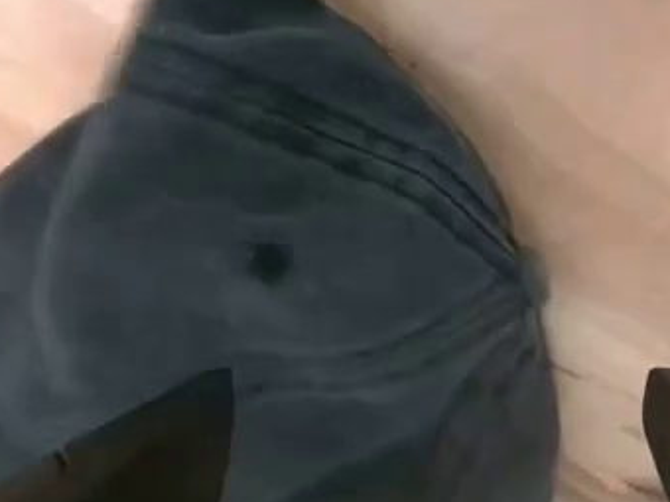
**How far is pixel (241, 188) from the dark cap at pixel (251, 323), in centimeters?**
My estimate is 3.5 cm.

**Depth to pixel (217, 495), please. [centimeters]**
The depth is 9.7 cm.

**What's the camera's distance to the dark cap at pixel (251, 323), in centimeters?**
It's 16.6 cm away.

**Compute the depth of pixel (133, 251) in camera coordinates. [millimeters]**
The camera is 167 mm from pixel (133, 251).

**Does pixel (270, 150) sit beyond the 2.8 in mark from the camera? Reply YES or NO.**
YES.

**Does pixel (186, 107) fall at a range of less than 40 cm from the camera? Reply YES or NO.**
YES.

